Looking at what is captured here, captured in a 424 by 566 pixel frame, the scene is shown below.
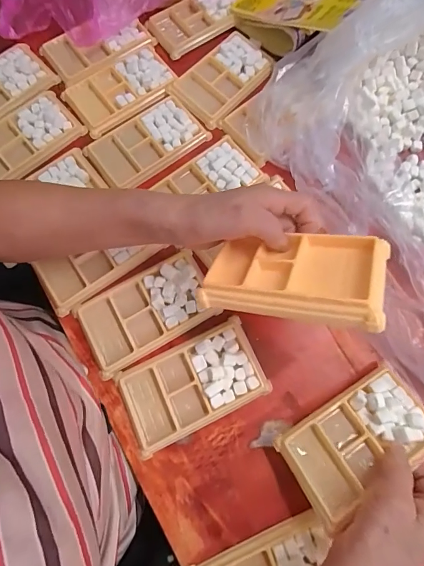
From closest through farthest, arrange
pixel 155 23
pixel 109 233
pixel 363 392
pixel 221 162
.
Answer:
1. pixel 109 233
2. pixel 363 392
3. pixel 221 162
4. pixel 155 23

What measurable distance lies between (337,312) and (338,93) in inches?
11.72

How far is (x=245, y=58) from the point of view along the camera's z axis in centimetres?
46.8

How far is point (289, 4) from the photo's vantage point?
43.5 cm

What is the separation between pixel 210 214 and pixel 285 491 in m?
0.270

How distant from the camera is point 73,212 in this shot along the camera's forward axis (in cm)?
31.8

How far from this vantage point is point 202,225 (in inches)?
11.78

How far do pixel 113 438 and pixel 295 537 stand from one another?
18.5 centimetres

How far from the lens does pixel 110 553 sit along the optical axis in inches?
13.77

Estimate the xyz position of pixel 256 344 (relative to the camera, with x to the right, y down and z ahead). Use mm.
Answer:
(47, 59, 419)

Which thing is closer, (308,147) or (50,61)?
(308,147)

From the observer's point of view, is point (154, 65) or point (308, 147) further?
point (154, 65)

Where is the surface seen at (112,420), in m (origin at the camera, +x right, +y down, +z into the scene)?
(-0.097, 0.127, 0.402)

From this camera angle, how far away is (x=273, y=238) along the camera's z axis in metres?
0.311

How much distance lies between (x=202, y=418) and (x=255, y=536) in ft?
0.356

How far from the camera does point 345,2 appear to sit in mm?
398

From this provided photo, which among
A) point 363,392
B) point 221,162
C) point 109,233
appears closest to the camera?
point 109,233

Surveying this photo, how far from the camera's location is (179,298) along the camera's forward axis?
411 millimetres

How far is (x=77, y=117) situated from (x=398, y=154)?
404 mm

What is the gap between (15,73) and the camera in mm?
448

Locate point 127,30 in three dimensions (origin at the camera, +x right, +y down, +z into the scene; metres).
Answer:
(-0.114, -0.341, 0.463)

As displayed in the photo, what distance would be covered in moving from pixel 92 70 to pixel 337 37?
1.006ft

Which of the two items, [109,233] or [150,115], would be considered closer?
[109,233]
